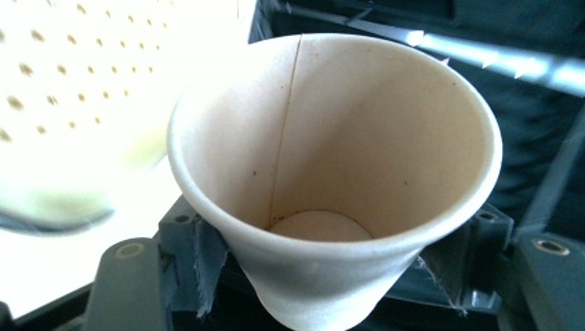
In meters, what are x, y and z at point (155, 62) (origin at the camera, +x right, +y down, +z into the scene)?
(-0.065, -0.049, 0.142)

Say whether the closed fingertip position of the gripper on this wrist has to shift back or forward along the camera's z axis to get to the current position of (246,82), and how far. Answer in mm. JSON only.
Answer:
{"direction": "back", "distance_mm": 22}

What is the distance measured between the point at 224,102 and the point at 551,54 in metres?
2.069

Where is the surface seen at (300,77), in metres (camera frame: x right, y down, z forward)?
(0.003, -0.029, 0.098)

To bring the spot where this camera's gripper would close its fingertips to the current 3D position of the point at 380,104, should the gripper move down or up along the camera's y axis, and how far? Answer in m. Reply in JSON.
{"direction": "up", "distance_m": 0.027}

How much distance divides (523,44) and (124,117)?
6.494 feet

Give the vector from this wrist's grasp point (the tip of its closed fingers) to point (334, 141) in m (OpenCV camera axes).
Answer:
(0.009, -0.017, 0.013)

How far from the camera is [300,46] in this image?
91 millimetres

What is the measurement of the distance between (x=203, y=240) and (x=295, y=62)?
0.059m

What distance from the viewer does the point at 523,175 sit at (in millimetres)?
1778

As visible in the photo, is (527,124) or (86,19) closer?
(86,19)

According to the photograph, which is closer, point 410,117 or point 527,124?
point 410,117

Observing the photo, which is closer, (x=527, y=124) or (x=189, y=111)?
(x=189, y=111)

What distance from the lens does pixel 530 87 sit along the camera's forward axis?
1656 millimetres

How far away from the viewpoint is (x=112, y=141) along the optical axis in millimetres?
126

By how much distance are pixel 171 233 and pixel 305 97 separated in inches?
2.50

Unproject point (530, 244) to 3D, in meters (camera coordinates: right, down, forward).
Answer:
(0.051, 0.017, 0.064)

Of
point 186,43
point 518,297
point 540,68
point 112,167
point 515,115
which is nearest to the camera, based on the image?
point 518,297

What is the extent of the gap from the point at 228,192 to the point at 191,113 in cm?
3.5

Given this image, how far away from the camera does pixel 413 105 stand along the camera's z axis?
0.090 metres

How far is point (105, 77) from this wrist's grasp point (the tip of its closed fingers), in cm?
9.3

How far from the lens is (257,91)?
0.309ft

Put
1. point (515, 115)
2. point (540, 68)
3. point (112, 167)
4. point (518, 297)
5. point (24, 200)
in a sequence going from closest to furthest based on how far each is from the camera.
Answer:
point (518, 297), point (24, 200), point (112, 167), point (540, 68), point (515, 115)

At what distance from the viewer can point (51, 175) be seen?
99 mm

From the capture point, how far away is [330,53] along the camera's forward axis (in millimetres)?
93

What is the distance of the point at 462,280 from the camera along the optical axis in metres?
0.074

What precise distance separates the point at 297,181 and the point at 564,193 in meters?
2.289
